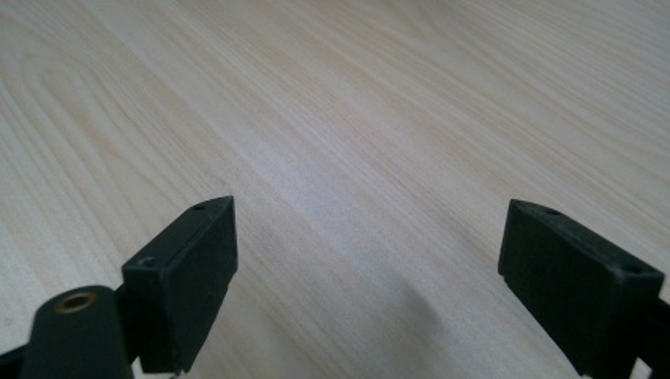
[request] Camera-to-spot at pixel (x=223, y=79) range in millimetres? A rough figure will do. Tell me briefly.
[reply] The camera is 167 millimetres from the spot at pixel (x=223, y=79).
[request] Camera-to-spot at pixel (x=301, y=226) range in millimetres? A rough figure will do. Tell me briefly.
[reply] The camera is 135 millimetres from the spot at pixel (x=301, y=226).
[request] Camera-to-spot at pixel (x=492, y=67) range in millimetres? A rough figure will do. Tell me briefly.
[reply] The camera is 197 millimetres from the spot at pixel (x=492, y=67).
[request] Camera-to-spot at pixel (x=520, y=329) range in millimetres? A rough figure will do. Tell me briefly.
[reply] The camera is 125 millimetres from the spot at pixel (x=520, y=329).
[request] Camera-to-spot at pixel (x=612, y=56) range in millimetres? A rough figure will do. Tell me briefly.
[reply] The camera is 217 millimetres from the spot at pixel (x=612, y=56).
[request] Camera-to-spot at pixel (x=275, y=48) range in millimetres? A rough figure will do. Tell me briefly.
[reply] The camera is 182 millimetres from the spot at pixel (x=275, y=48).
